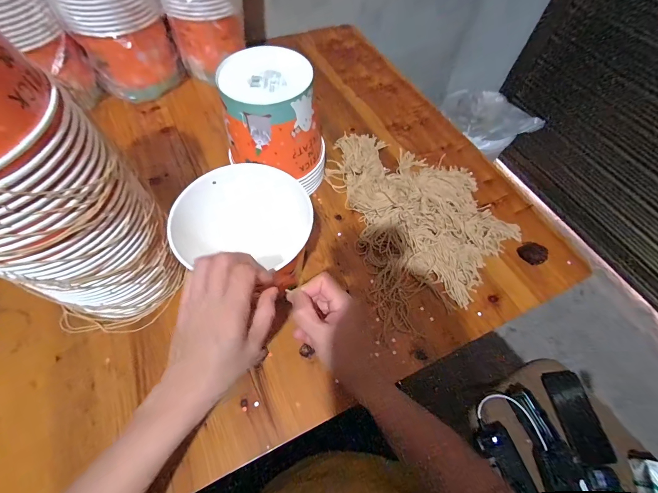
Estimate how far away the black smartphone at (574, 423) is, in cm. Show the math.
Edge pixels: (555, 371), (600, 465)
Real size parallel to the image plane ~ 22.4 cm
Size in pixels = sqrt((600 - 555)**2 + (465 - 371)**2) = 104 px
Focal length ~ 290 px
Distance = focal length * real size / size in pixels = 290 * 22.4 / 104 = 62.5 cm
